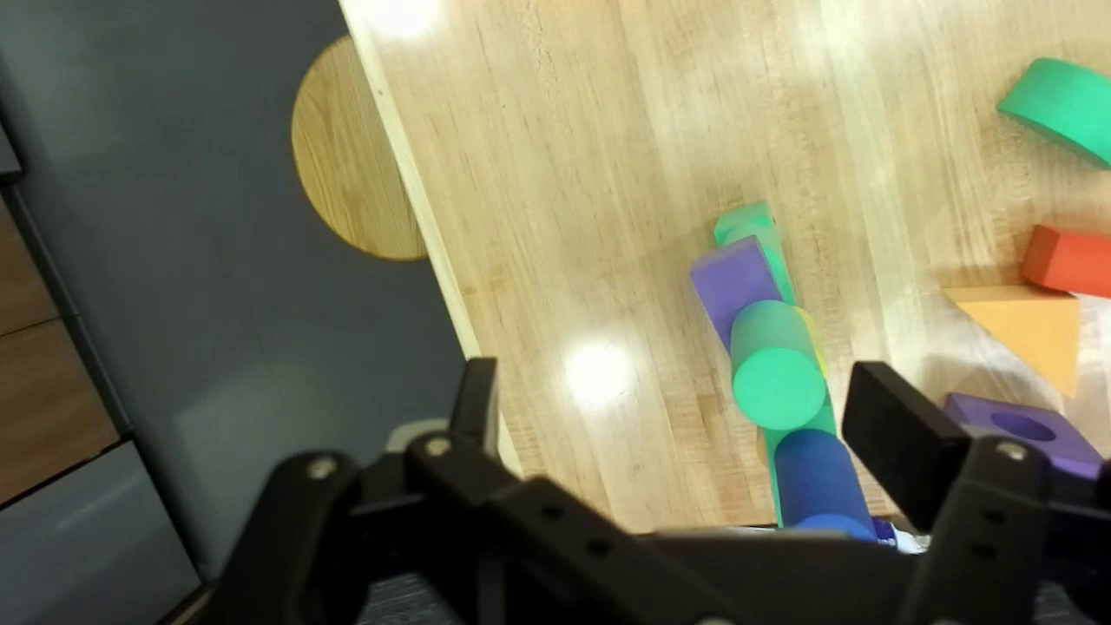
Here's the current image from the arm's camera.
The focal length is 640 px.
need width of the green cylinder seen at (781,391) 3.5 cm
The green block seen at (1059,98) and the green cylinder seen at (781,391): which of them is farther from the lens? the green block
